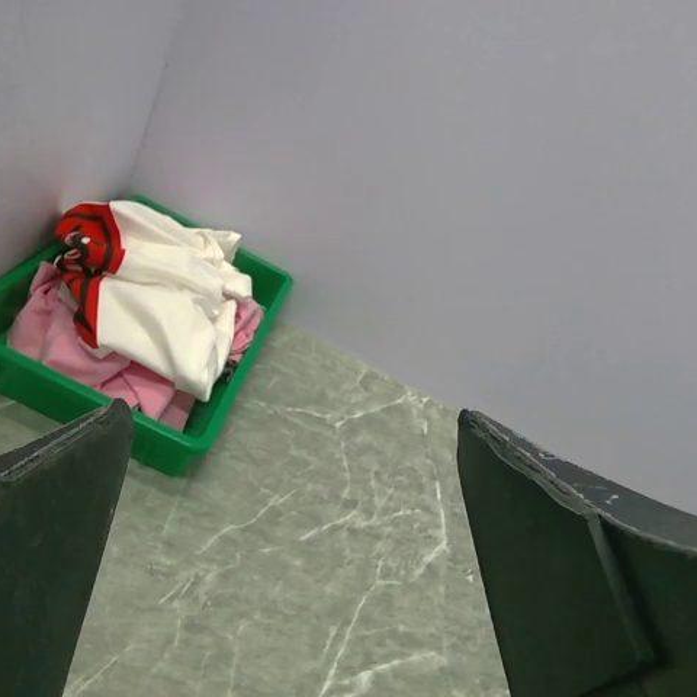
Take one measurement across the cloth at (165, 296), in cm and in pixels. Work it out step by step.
Actual size ≈ 18.2 cm
Edges: (61, 258), (234, 322)
Size in the image = √((234 − 61)² + (322 − 258)²) = 184 px
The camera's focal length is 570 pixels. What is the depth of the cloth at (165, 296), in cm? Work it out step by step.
Distance from the camera = focal length × actual size ÷ size in the image = 570 × 18.2 ÷ 184 = 56.4 cm
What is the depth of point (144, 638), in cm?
40.9
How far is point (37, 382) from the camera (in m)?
0.480
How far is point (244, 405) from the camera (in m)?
0.643
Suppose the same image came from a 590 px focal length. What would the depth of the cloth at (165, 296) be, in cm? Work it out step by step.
Distance from the camera = focal length × actual size ÷ size in the image = 590 × 18.2 ÷ 184 = 58.4 cm
